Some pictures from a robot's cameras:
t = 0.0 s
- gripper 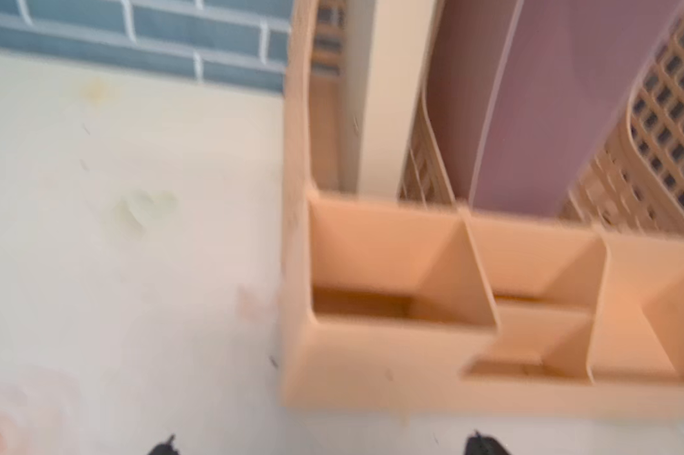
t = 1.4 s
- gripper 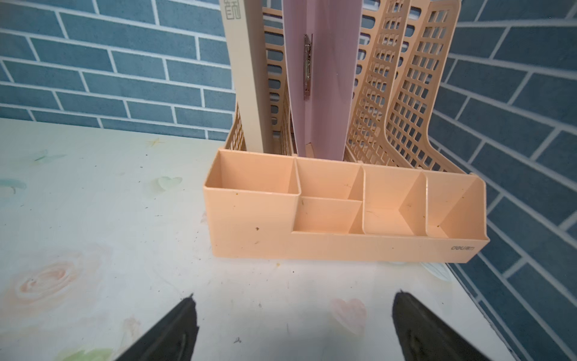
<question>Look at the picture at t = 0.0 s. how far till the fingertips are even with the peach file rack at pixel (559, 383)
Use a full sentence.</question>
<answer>Along where the gripper points, the separation between its tips and the peach file rack at pixel (559, 383) is 0.102 m.</answer>
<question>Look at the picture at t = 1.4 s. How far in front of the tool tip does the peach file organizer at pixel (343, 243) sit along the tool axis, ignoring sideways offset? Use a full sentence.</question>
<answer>The remaining forward travel before the fingers are even with the peach file organizer at pixel (343, 243) is 0.111 m.</answer>
